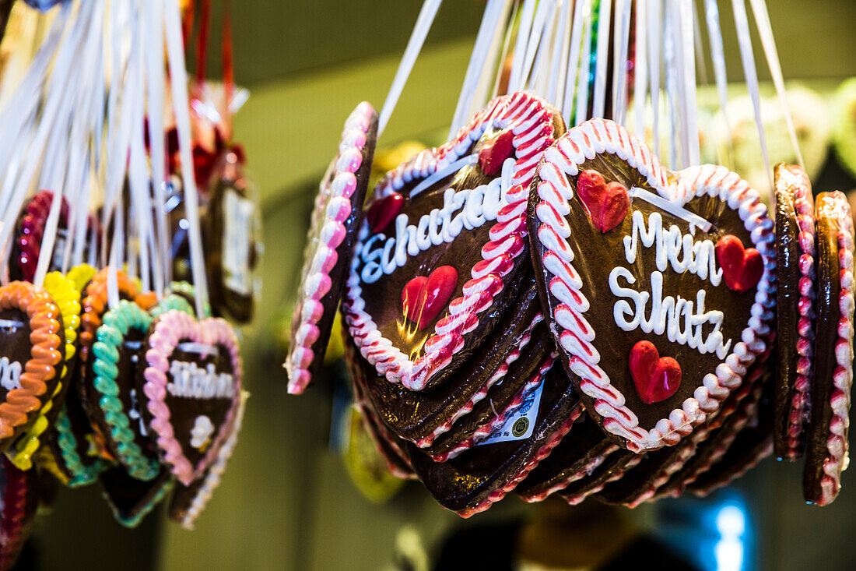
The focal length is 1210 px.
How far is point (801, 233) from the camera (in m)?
0.62
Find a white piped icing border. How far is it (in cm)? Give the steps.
Pixel: (576, 298)
Edges: (605, 121), (686, 432)
Span in the image = sqrt((686 - 605)^2 + (432 - 121)^2) = 321 px
True span ≈ 16.0 cm
Depth = focal length * true span / span in the image = 1210 * 16.0 / 321 = 60.3 cm
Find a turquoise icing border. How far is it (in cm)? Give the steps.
Pixel: (110, 374)
Edges: (127, 300), (128, 474)
Span in the image = sqrt((128 - 127)^2 + (474 - 300)^2) = 174 px
True span ≈ 10.7 cm
Depth = focal length * true span / span in the image = 1210 * 10.7 / 174 = 74.4 cm
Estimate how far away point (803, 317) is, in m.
0.61
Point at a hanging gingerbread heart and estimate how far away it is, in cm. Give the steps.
Pixel: (650, 281)
Edges: (601, 119), (691, 431)
Span in the image = sqrt((691 - 601)^2 + (431 - 119)^2) = 325 px
True span ≈ 16.0 cm
Depth = focal length * true span / span in the image = 1210 * 16.0 / 325 = 59.6 cm
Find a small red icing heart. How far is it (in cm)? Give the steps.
Pixel: (653, 373)
Edges: (636, 343), (667, 398)
Span in the image = sqrt((667 - 636)^2 + (398 - 343)^2) = 63 px
True span ≈ 3.0 cm
Depth = focal length * true span / span in the image = 1210 * 3.0 / 63 = 57.6 cm
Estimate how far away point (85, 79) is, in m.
0.86
